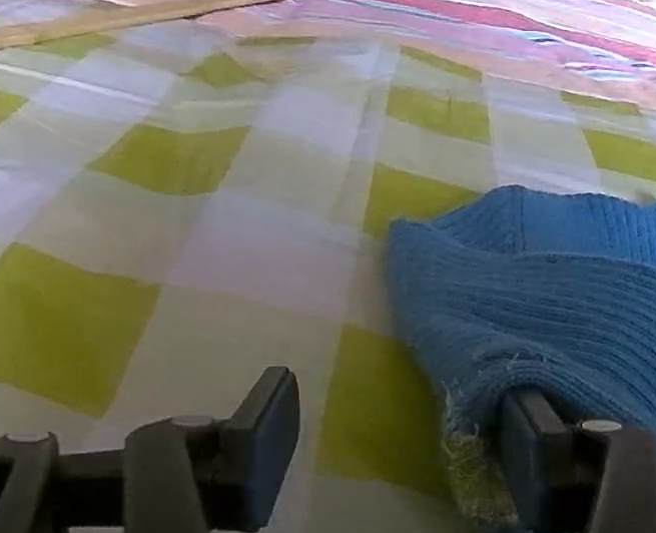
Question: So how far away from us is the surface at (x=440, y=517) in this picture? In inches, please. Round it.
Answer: approximately 7 inches

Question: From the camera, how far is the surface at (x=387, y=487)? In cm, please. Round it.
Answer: approximately 18 centimeters

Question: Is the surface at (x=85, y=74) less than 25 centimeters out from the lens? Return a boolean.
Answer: false

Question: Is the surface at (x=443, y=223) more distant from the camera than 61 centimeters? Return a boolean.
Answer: false

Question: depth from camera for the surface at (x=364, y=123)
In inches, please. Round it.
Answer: approximately 14 inches

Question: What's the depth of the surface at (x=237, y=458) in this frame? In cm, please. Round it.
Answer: approximately 10 centimeters

